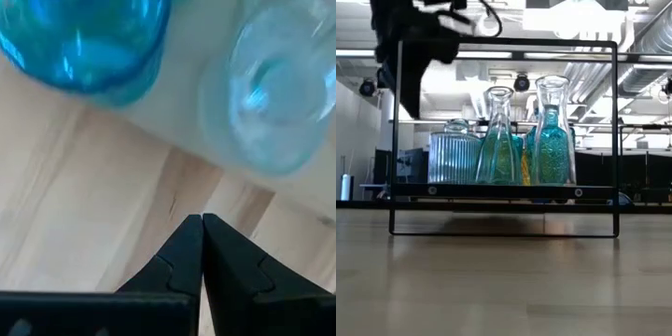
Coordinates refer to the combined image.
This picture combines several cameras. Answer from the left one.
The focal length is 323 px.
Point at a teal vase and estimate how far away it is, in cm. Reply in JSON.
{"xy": [79, 37], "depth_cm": 9.7}
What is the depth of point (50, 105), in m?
0.232
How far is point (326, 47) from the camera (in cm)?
19.6
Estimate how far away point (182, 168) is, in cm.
24.5
